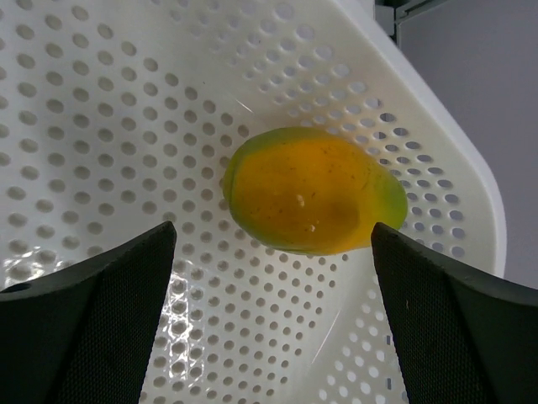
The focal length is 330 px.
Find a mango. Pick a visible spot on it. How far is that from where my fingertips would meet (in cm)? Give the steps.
Where the fingertips would meet: at (270, 241), depth ~ 14.9 cm
Mango: at (311, 189), depth ~ 15.0 cm
Ahead = object depth - fingertip depth = 15.0 - 14.9 = 0.1 cm
Right of the fingertips ~ 1.9 cm
Down from the fingertips ~ -2.3 cm
Straight-line distance = sqrt(ahead**2 + right**2 + down**2) = sqrt(0.1**2 + 1.9**2 + (-2.3)**2) = 3.0 cm
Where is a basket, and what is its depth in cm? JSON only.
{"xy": [127, 101], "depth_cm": 16.0}
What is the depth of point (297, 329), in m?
0.225
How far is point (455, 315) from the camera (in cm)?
8.1
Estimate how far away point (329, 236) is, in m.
0.159
